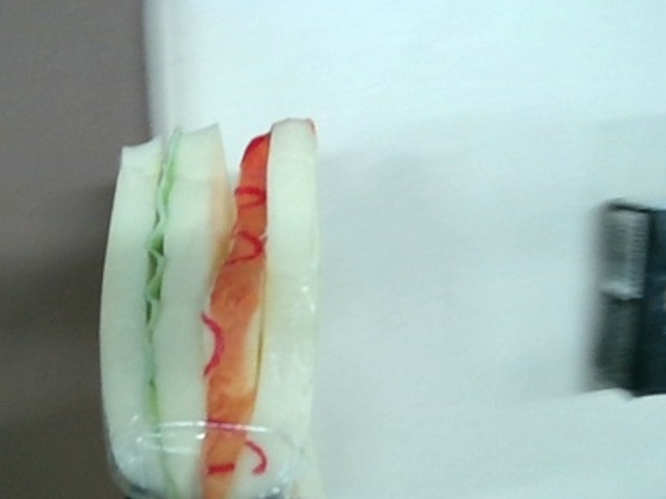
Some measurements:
Q1. So how far away from us is the spot at 169,166 in this picture in centimeters? Digits only.
A1. 14

Q2. Looking at this photo, what's the depth of the sandwich near 209,305 in centimeters? Digits only.
A2. 12

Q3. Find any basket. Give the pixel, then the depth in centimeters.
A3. Not found

Q4. Quick one: depth of the spot at 51,78 in centimeters? Digits only.
A4. 22

